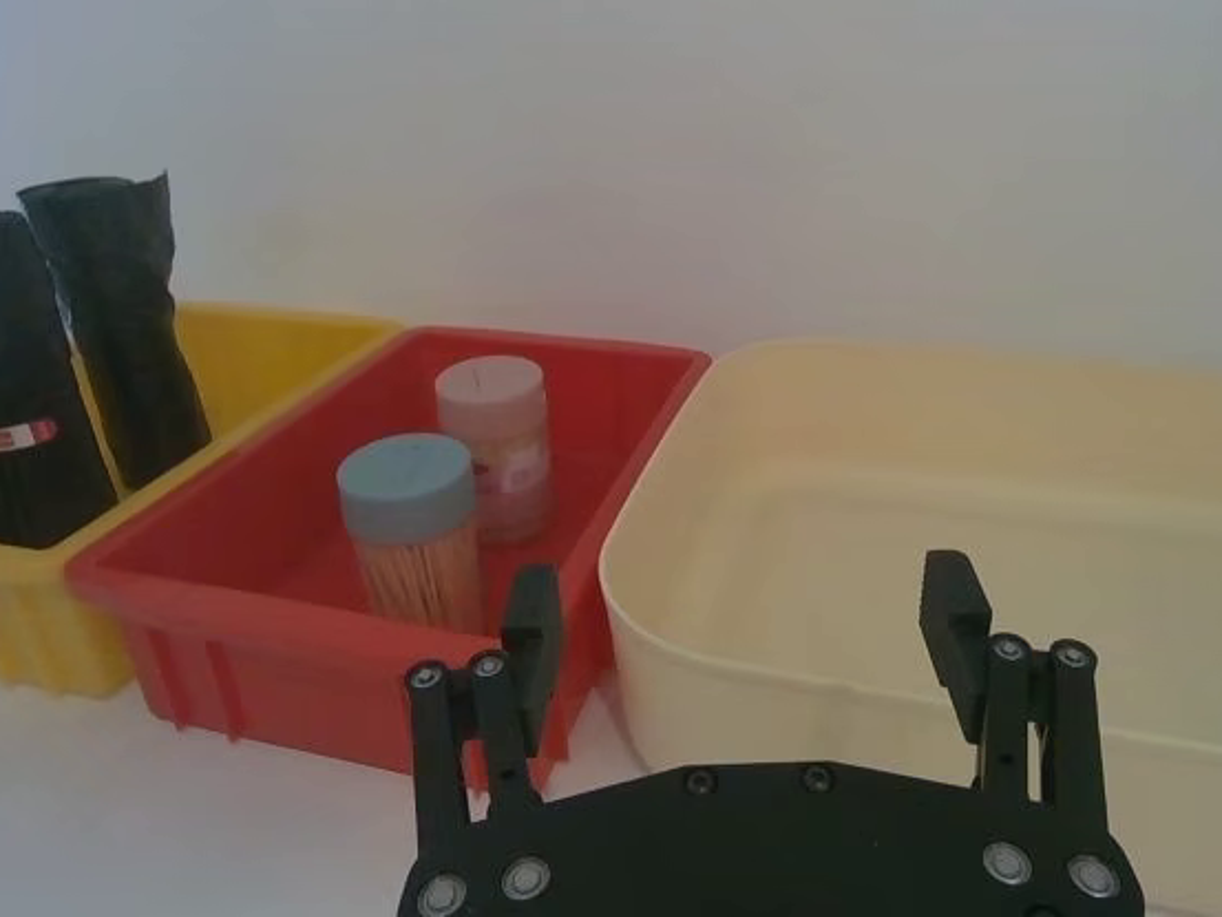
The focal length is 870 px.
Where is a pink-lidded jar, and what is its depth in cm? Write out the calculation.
Position in the image: (491, 403)
Opposite edges: (487, 356), (504, 543)
Span in the image = √((504 − 487)² + (543 − 356)²) = 188 px
True span ≈ 8.9 cm
Depth = focal length × true span / span in the image = 870 × 8.9 / 188 = 41.2 cm
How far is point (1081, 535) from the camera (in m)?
0.41
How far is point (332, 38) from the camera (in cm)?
51.2
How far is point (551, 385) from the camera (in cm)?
47.8
